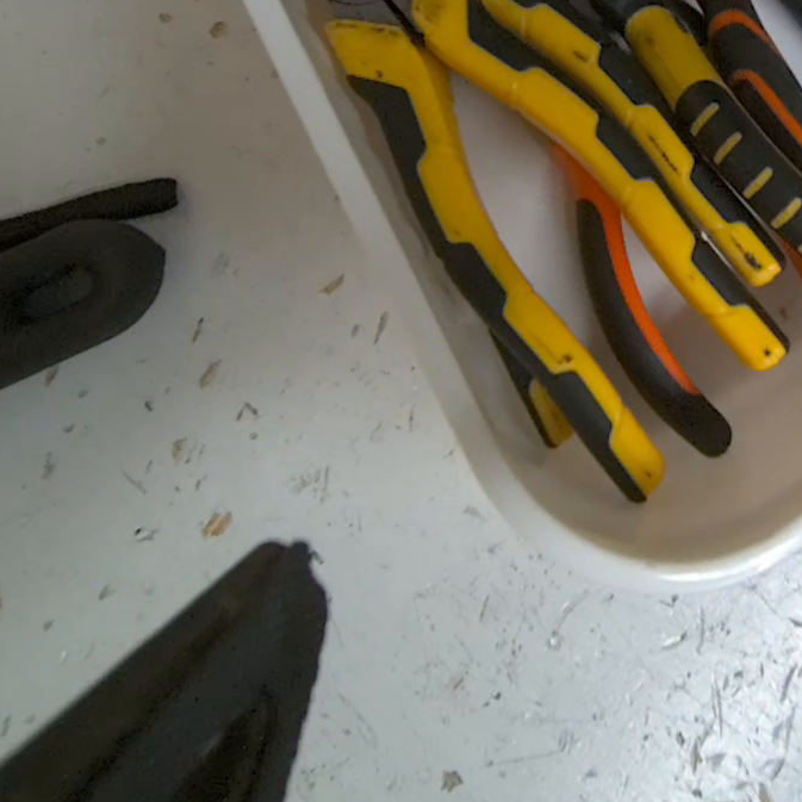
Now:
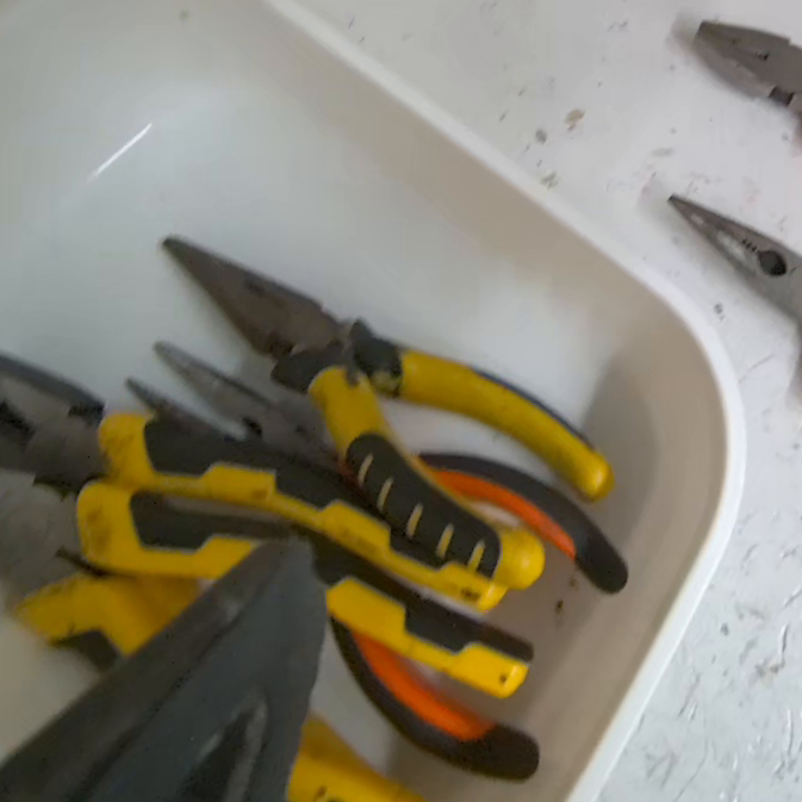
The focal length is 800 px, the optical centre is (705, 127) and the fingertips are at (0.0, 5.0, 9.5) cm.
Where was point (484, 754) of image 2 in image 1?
[687, 411]
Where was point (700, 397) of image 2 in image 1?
out of view
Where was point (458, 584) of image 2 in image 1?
[743, 246]
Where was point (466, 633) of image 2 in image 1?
[738, 293]
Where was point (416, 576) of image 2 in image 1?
[705, 216]
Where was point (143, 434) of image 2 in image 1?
out of view
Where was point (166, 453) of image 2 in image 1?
out of view
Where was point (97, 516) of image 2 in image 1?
out of view
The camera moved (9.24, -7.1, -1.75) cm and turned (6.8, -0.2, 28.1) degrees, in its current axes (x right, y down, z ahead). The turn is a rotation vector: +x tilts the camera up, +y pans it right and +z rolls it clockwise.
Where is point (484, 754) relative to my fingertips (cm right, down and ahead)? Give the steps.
In image 1: (687, 411)
Lens distortion: small
Corrected for the turn = (687, 411) rotated by (-6.8, 0.2, -28.1) degrees = (855, 492)
Shift in x = 855 − 484 = 371 px
Pixels from centre = 855 − 705 = 150 px
Depth = (focal length × move right − pixels from centre × move ahead) / shift = (800 × 9.24 − 150 × (-1.75)) / 371 = (7392 − (-262.5)) / 371 = 7654.5 / 371 = 20.6 cm
Right of the camera ≈ -5.7 cm
Down from the camera ≈ 15.2 cm
From the fingertips = (right, down, depth) − fingertips = (-5.7, 15.2, 20.6) − (0.0, 5.0, 9.5) = (-5.7, 10.2, 11.1) cm
Is that point where the fingertips would close? no
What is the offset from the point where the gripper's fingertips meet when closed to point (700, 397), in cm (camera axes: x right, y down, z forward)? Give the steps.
In image 1: out of view, so can't triangulate
Depth ≈ 22.6 cm
Right of the camera ≈ -0.2 cm
Down from the camera ≈ 7.1 cm
From the fingertips = (right, down, depth) − fingertips = (-0.2, 7.1, 22.6) − (0.0, 5.0, 9.5) = (-0.2, 2.1, 13.1) cm
Is that point where the fingertips would close? no
